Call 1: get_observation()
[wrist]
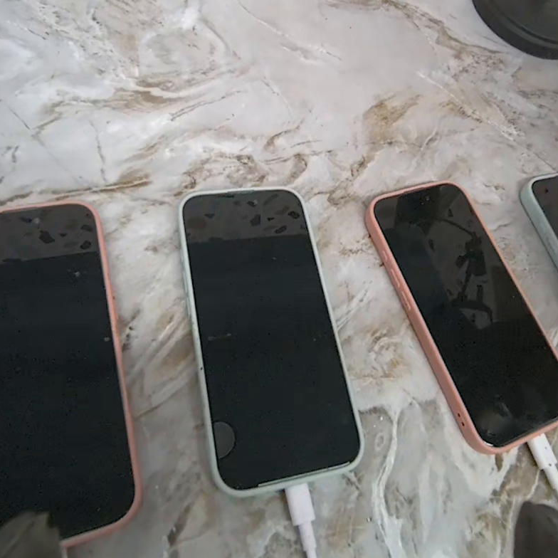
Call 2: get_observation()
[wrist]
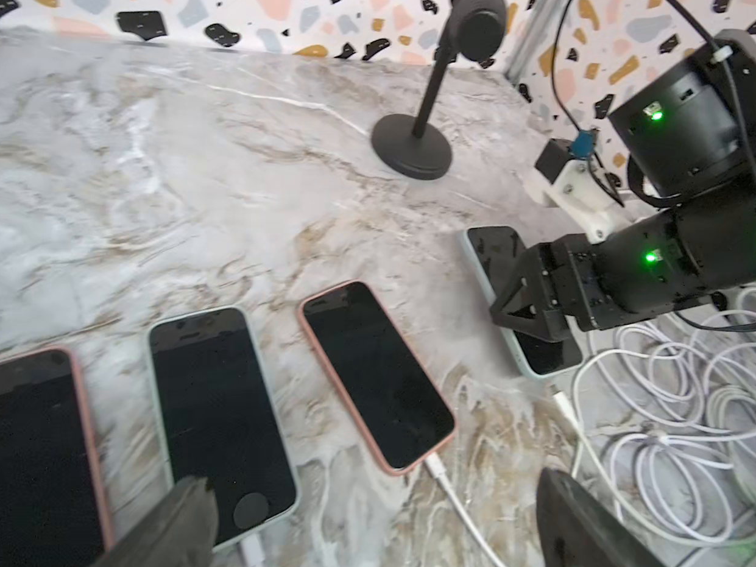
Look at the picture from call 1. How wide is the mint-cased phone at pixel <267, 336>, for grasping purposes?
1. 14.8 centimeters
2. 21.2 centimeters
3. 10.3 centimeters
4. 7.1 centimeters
4. 7.1 centimeters
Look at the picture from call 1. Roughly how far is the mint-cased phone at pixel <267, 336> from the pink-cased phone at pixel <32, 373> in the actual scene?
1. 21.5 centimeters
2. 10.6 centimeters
2. 10.6 centimeters
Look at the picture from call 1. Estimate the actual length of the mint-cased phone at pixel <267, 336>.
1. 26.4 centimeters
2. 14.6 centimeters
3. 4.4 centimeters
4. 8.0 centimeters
2. 14.6 centimeters
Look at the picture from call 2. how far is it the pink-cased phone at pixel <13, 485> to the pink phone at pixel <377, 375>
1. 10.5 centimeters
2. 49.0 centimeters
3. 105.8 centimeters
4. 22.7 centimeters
4. 22.7 centimeters
